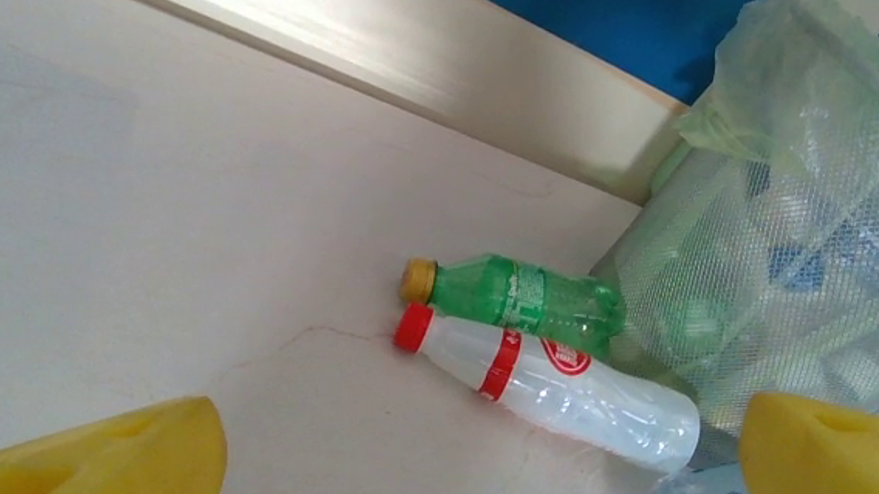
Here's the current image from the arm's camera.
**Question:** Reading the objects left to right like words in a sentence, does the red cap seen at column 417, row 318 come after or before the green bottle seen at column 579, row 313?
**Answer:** before

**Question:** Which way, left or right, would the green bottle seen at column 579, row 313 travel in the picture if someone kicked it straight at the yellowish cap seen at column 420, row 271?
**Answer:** left

